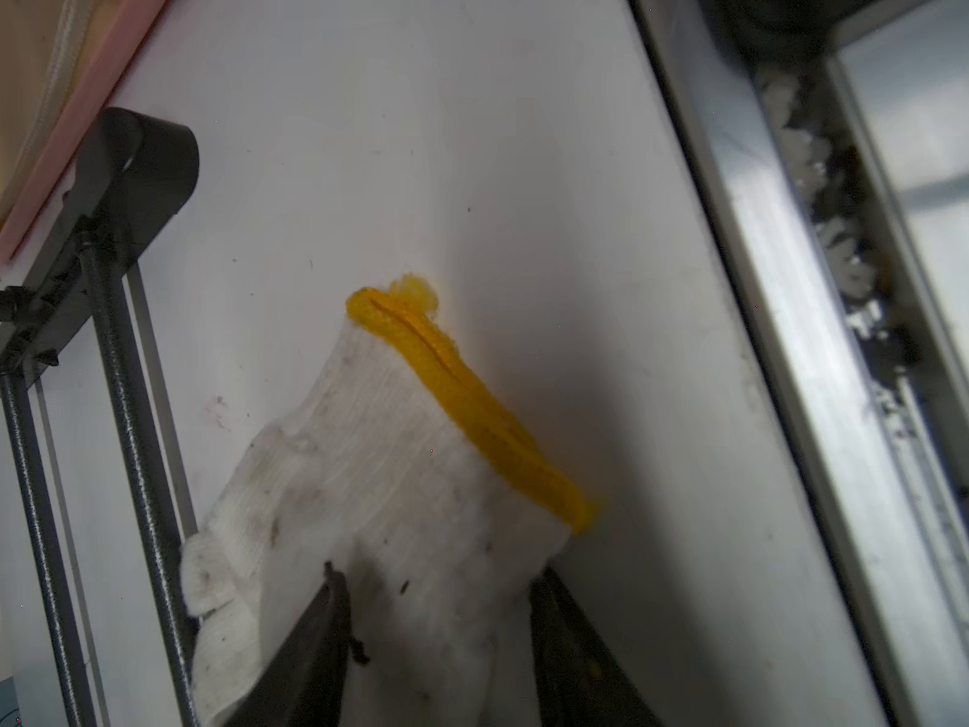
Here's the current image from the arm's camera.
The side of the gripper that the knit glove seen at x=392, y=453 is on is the left.
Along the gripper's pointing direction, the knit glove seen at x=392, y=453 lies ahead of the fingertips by 2.0 cm.
